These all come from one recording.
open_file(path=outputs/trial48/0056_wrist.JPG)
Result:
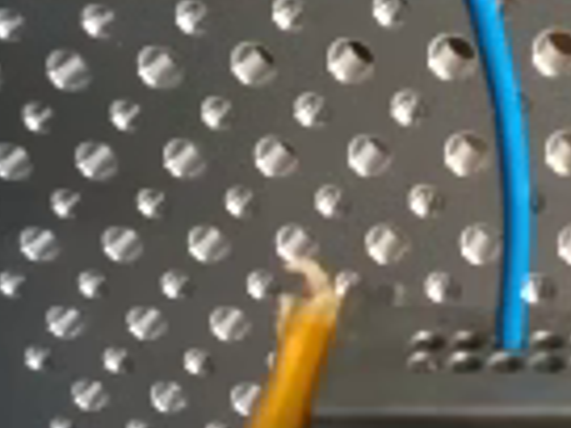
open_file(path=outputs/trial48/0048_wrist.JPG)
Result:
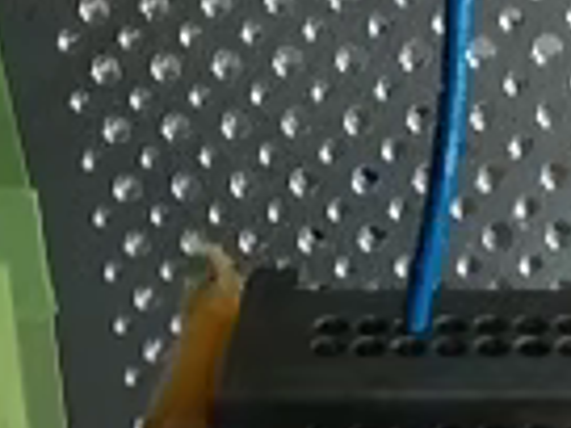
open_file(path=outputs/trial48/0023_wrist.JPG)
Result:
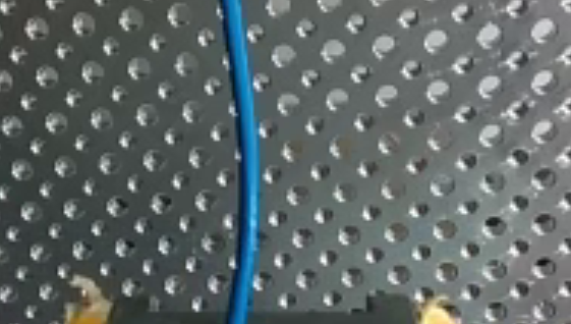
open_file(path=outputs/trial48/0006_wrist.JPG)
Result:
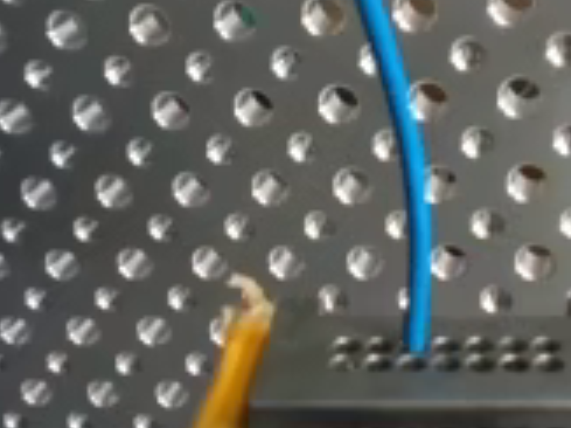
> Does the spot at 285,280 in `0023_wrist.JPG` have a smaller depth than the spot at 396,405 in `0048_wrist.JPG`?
nope
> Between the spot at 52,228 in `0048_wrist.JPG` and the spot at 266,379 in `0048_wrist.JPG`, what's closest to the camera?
spot at 266,379 in `0048_wrist.JPG`
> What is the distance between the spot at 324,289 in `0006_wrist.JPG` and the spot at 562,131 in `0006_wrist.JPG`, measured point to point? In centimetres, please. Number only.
7.1
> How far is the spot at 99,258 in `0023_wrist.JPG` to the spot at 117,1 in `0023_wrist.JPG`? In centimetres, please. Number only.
11.6
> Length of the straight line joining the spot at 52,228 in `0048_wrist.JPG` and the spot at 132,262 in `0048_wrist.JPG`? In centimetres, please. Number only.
2.9
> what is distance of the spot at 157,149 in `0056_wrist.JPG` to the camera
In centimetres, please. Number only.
26.6
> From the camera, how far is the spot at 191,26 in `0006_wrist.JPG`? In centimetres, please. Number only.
23.3
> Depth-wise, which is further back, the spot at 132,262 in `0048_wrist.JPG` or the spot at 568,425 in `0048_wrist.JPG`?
spot at 132,262 in `0048_wrist.JPG`
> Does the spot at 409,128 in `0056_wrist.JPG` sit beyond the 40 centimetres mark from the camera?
nope
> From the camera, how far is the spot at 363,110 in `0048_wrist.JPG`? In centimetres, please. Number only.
38.9
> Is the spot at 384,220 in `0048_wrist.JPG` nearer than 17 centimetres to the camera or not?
nope
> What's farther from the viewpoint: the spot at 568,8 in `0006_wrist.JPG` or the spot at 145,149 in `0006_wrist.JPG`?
spot at 145,149 in `0006_wrist.JPG`
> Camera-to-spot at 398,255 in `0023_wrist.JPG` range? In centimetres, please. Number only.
39.6
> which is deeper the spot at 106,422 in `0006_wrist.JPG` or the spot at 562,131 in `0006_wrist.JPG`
spot at 106,422 in `0006_wrist.JPG`
